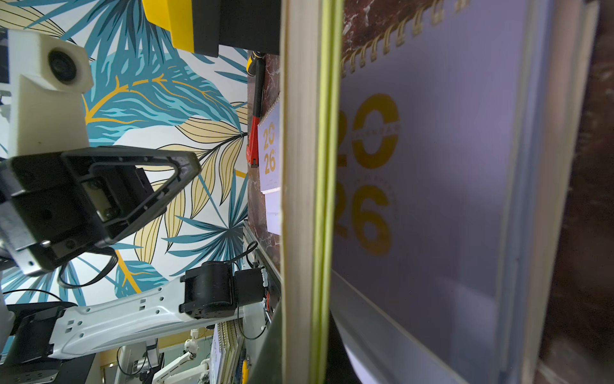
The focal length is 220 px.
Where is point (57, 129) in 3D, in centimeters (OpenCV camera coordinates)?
(-17.8, -4.0, 15.6)

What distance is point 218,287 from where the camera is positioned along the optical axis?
0.377 meters

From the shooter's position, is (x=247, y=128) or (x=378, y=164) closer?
(x=378, y=164)

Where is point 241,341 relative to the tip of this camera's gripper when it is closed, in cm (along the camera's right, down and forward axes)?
(-19.6, 41.5, 61.0)

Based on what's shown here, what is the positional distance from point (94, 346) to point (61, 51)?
41.2 centimetres

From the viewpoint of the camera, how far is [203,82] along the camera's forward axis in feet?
2.099

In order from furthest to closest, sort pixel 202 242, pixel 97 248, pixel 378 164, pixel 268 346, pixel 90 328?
pixel 202 242 > pixel 90 328 > pixel 97 248 > pixel 378 164 > pixel 268 346

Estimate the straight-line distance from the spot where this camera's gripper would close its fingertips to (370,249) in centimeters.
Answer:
5.0

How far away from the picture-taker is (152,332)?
38.8 centimetres

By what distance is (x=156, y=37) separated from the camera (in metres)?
0.584

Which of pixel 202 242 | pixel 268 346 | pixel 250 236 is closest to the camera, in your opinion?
pixel 268 346

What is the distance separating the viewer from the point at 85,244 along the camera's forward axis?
154 millimetres

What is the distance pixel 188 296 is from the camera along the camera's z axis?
1.207ft

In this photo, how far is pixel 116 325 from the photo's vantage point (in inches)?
13.71

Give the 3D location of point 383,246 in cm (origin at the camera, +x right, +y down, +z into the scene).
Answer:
(4.3, 2.8, 11.3)

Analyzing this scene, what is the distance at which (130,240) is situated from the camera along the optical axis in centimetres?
61.5

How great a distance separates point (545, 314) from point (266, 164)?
1.239 ft

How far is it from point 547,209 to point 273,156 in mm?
331

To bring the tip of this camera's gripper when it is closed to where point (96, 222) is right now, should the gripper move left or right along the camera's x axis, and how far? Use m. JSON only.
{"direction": "left", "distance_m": 0.147}

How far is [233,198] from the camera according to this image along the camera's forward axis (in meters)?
0.719

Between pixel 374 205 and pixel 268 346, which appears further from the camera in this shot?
pixel 374 205

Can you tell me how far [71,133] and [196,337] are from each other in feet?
4.134

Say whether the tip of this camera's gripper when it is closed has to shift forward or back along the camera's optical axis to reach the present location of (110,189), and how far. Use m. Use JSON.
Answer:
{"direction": "forward", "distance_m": 0.063}

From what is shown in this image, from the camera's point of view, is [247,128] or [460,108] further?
[247,128]

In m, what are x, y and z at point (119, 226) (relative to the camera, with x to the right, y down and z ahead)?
(-0.136, 0.026, 0.161)

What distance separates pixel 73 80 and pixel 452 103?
24.1cm

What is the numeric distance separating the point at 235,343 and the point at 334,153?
830 millimetres
